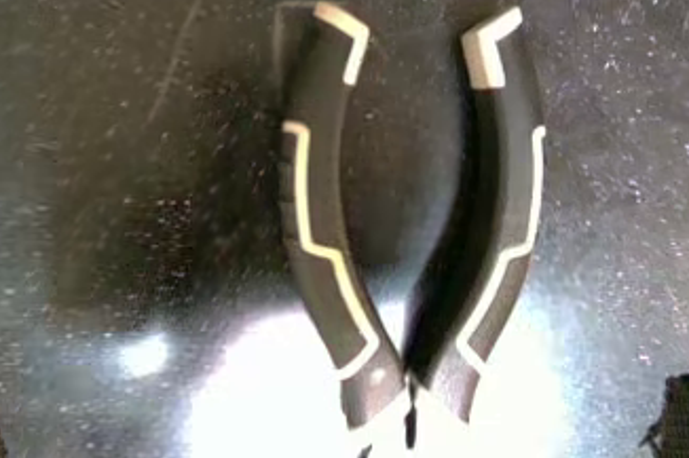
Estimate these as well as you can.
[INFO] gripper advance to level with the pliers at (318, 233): 0.054 m
